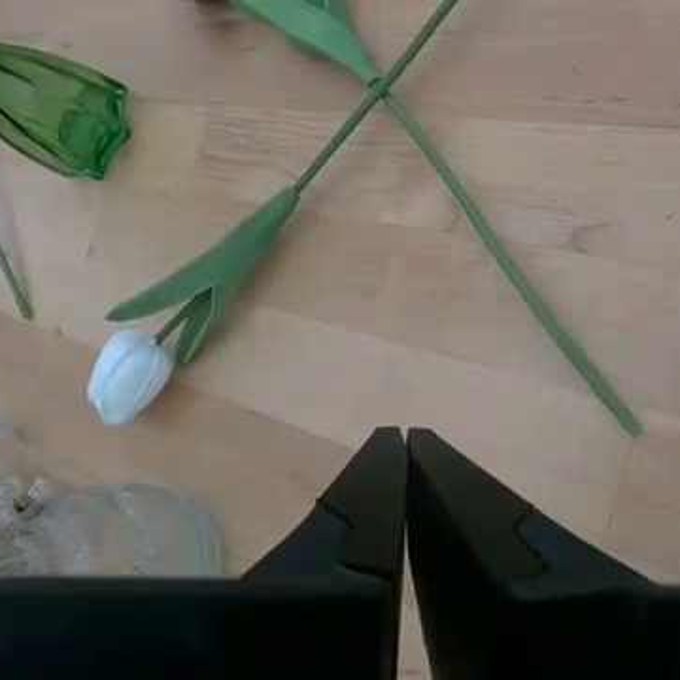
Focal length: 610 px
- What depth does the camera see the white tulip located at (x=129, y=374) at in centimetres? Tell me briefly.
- Its depth is about 28.2 cm.
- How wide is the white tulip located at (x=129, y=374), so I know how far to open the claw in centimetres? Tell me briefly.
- Probably around 4.4 cm.
